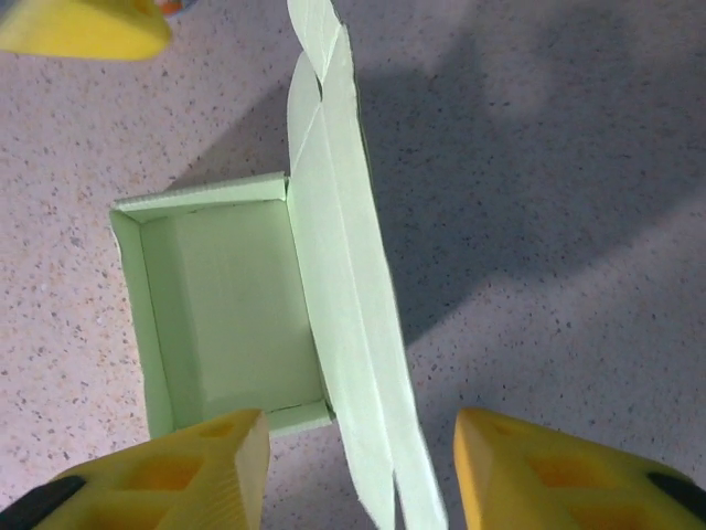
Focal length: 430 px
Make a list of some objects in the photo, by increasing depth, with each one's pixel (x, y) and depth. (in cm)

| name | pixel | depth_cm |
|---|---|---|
| yellow object | [85, 29] | 10.3 |
| green cardboard box | [273, 293] | 29.2 |

